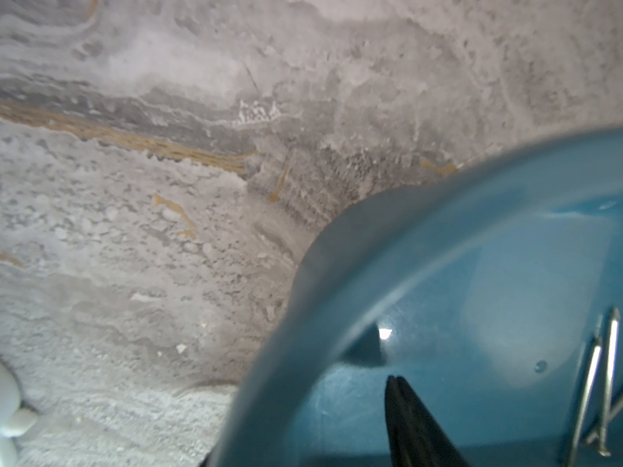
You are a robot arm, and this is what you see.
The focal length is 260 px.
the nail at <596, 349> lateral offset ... right by 115 millimetres
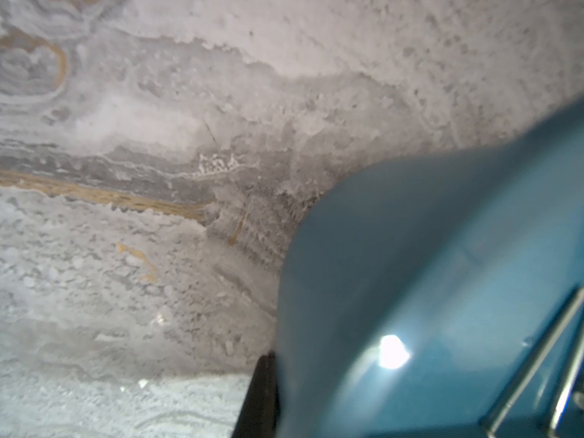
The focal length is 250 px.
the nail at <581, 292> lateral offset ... right by 124 millimetres
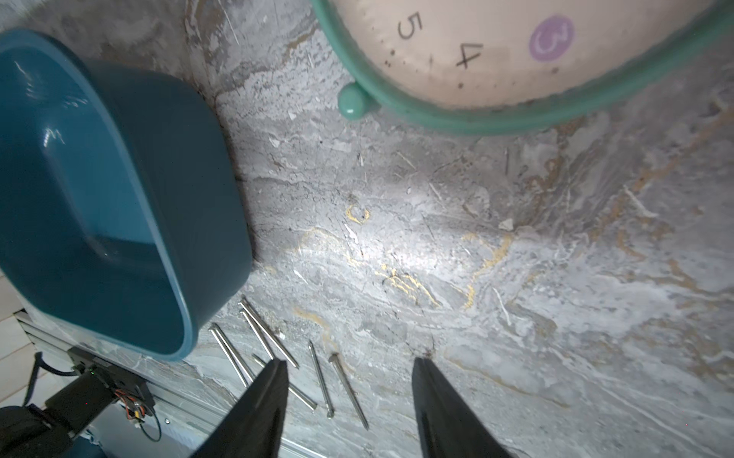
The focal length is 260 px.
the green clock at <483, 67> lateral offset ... right by 40 millimetres
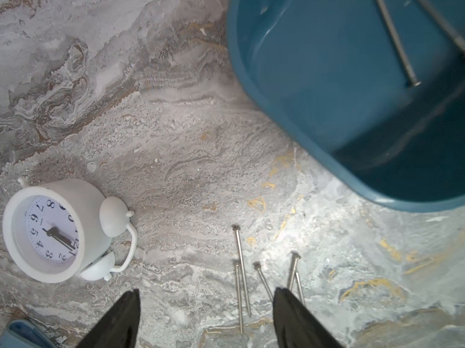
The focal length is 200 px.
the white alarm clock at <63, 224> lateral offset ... left by 134 millimetres
